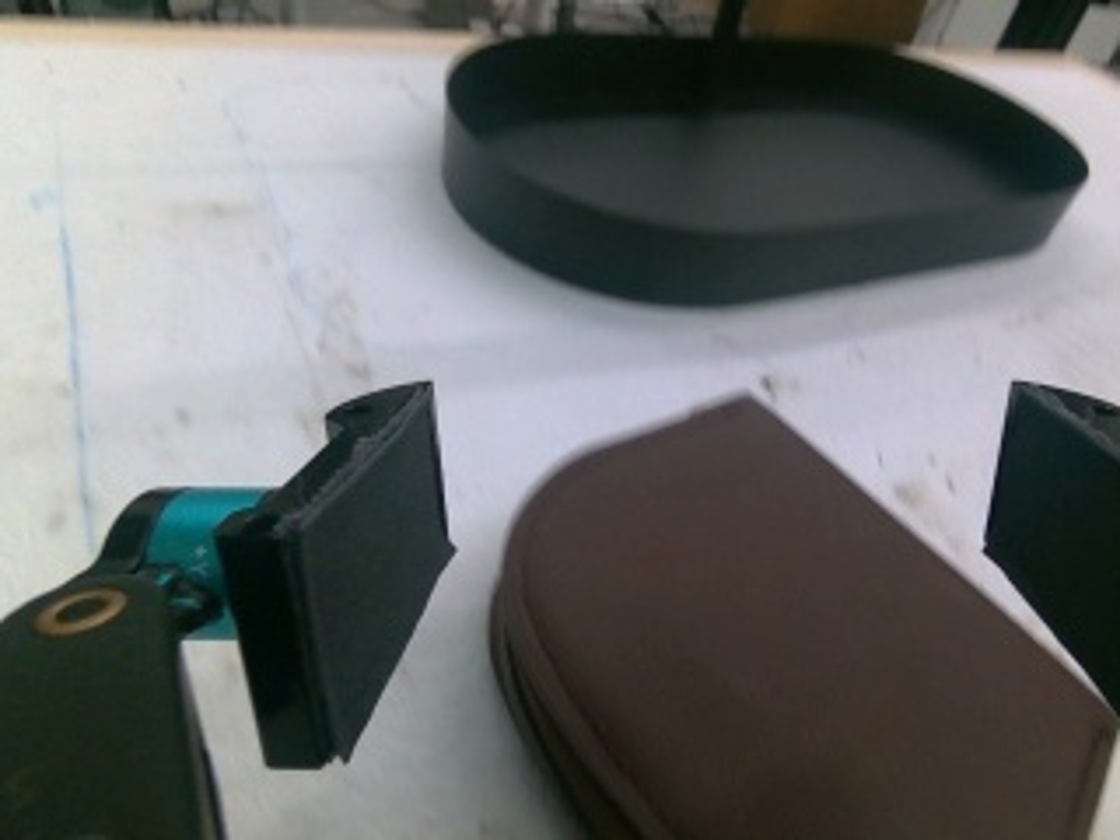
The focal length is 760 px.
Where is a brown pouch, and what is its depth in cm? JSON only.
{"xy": [771, 684], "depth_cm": 12.5}
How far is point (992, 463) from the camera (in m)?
0.224
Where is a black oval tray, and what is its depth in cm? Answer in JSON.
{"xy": [698, 173], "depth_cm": 31.7}
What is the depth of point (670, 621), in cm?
12.9
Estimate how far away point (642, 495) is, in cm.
14.8
